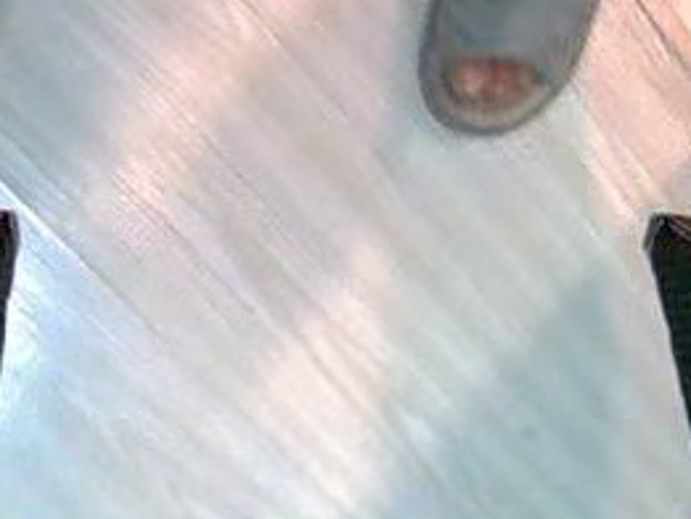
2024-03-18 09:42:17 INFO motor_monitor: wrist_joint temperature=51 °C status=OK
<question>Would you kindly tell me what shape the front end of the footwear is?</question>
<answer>The front end is rounded.</answer>
<question>Find the depth of the surface at (99, 229). In inches, please.</question>
<answer>That's 25.1 in.</answer>
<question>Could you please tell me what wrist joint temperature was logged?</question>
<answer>51 °C</answer>
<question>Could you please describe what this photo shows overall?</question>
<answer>The photo looks down at a pale surface with diagonal streaks like wood grain, lit in soft pinkish and bluish patches. A grey open-toed shoe with toes showing is near the top right. Dark gripper parts poke in at the left and right edges.</answer>
<question>The white floor @ (279, 358) to the surface at (300, 17), how far in inches?</question>
<answer>~8.6 in</answer>
<question>If I'm looking through this camera, how far away is the white floor @ (279, 358) in inches?</question>
<answer>The camera is 27.6 in from the white floor @ (279, 358).</answer>
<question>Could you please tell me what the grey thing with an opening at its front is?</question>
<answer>It looks like an open-toed slipper or sandal being worn on a foot.</answer>
<question>How far back from the lens is the surface at (321, 1) in inches?</question>
<answer>That's 24.8 in.</answer>
